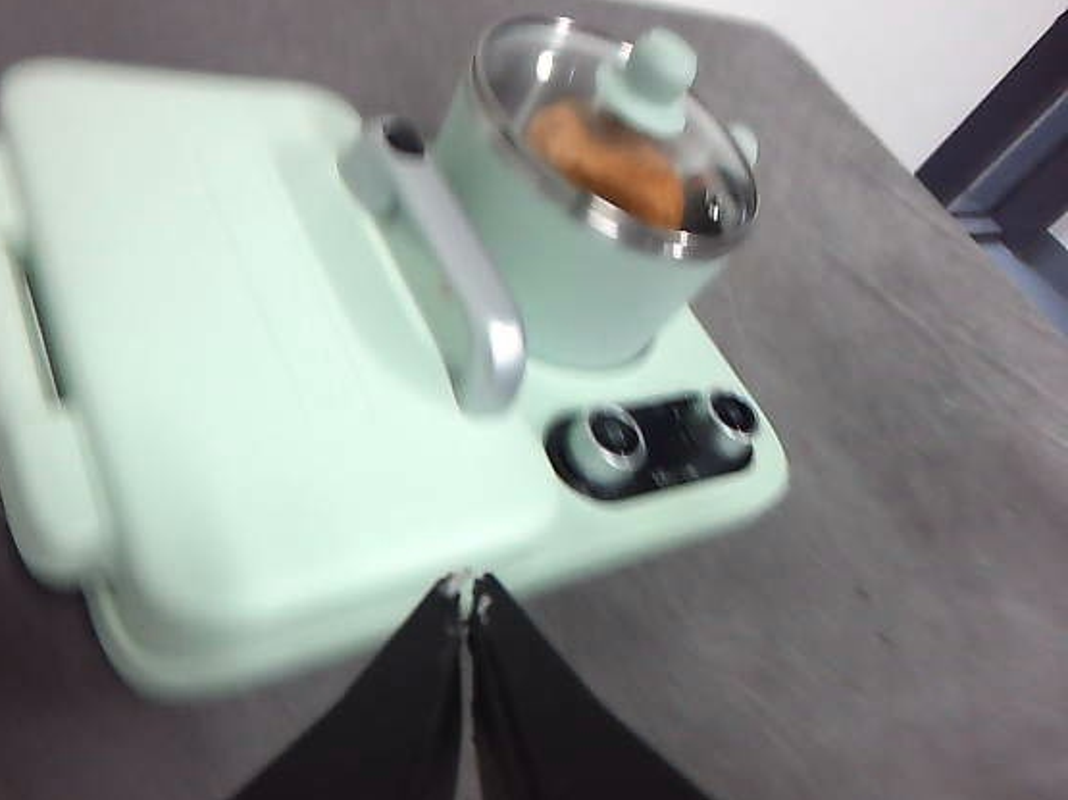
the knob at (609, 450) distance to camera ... 38.7 cm
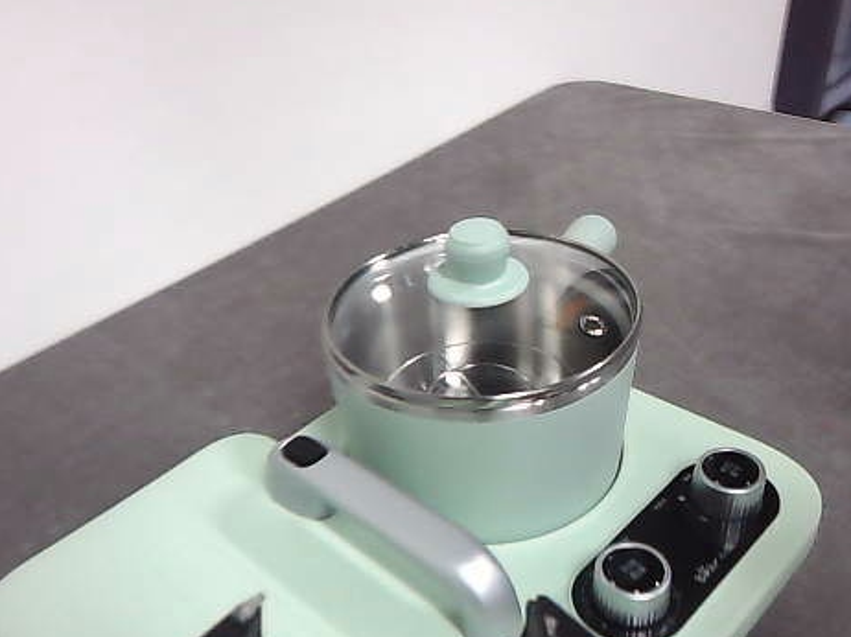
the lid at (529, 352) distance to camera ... 45.3 cm
